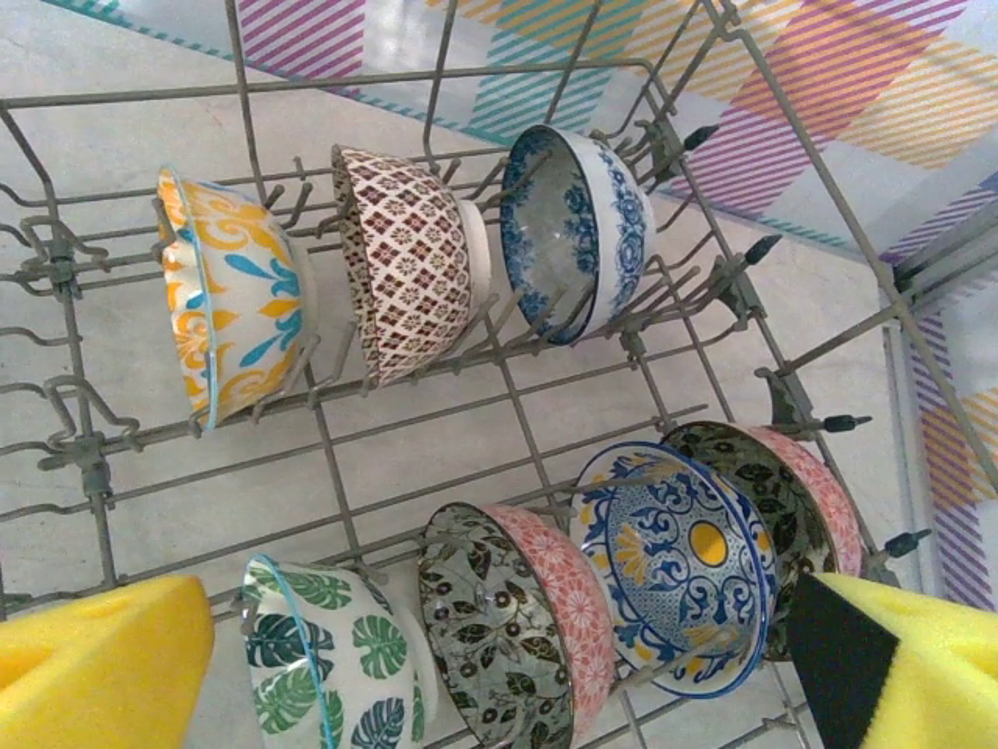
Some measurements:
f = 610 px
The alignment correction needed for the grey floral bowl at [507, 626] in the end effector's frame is six millimetres to the right and one hundred eighty-four millimetres down.
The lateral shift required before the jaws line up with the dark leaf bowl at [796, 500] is one hundred twenty-seven millimetres to the right.
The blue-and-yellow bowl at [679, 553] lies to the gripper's right.
